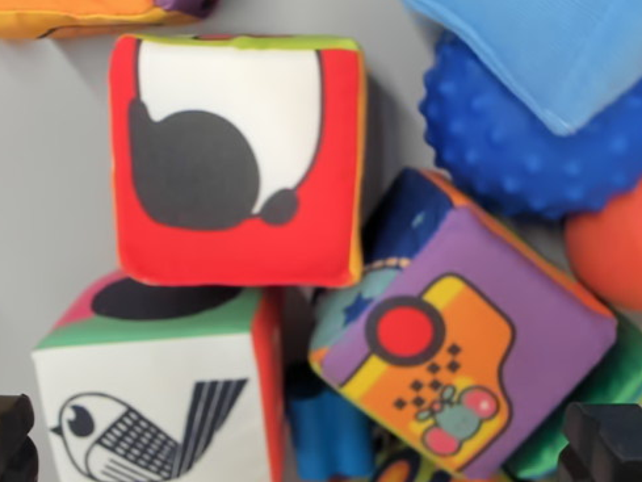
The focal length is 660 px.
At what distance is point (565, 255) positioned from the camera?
290 millimetres

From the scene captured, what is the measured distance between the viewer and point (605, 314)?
0.231 meters

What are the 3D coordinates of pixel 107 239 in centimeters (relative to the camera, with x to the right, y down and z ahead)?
(-9.6, -0.1, 29.8)

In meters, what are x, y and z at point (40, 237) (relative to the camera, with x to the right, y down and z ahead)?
(-0.126, -0.002, 0.297)

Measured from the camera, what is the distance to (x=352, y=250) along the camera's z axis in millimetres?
221

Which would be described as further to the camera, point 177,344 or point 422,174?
point 422,174

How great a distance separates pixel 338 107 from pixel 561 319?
102 millimetres

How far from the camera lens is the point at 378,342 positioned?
225 millimetres

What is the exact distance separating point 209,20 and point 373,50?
0.224ft

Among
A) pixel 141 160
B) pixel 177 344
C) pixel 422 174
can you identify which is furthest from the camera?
pixel 422 174

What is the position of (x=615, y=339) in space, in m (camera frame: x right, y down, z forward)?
(0.100, 0.034, 0.230)

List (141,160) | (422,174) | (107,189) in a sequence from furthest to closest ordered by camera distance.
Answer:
(107,189) > (422,174) > (141,160)

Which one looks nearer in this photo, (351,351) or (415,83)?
(351,351)

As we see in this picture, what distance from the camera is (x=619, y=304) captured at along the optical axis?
0.265m

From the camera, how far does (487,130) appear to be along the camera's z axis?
0.707 ft

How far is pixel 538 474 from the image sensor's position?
9.67 inches

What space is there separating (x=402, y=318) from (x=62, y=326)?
12.2 centimetres

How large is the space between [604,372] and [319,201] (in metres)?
0.124

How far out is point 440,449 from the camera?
237mm

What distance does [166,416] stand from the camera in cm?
23.5

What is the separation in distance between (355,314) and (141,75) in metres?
0.104

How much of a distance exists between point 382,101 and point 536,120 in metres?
0.087

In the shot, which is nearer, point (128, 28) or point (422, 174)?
point (128, 28)
